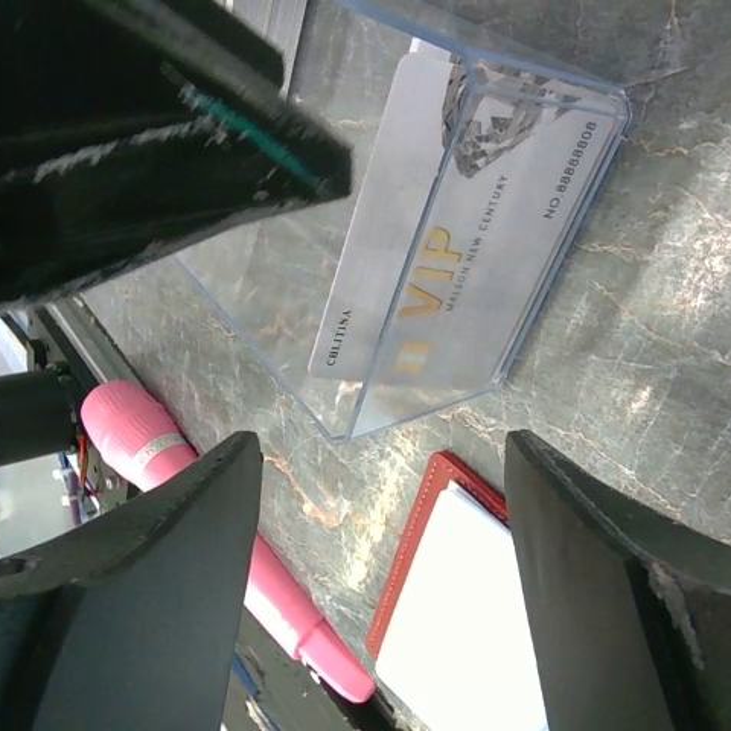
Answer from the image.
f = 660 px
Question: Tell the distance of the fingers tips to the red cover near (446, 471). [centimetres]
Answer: Roughly 7.8 centimetres

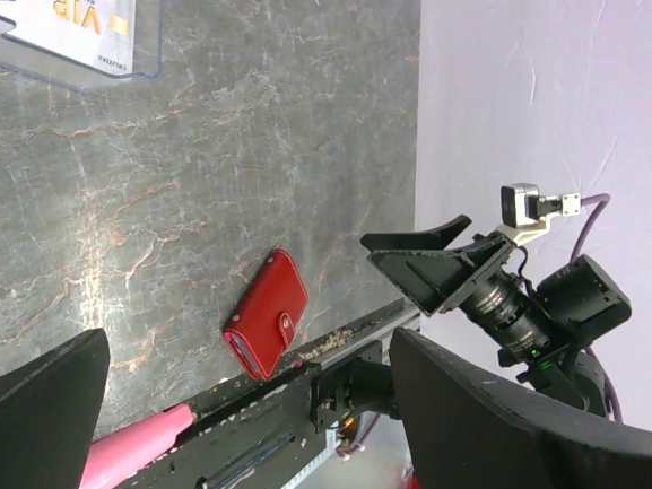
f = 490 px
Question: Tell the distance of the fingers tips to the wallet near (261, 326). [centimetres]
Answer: Roughly 29.8 centimetres

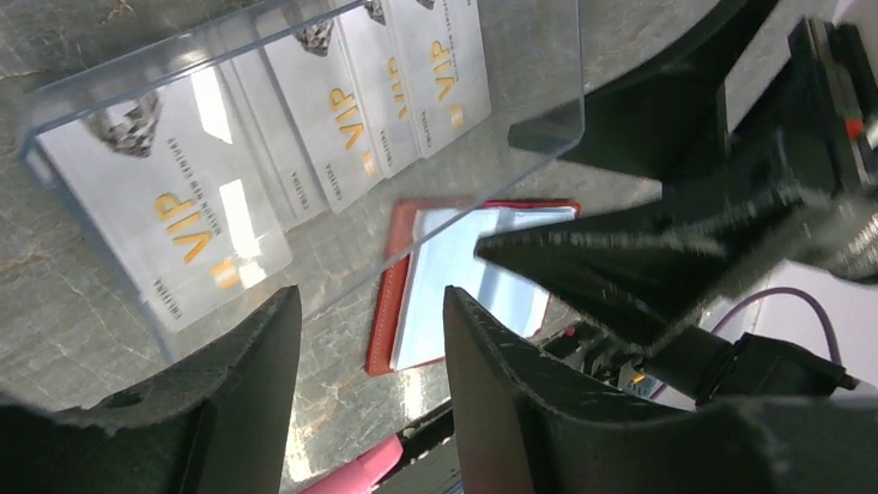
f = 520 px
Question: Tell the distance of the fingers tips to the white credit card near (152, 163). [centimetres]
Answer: Roughly 10.1 centimetres

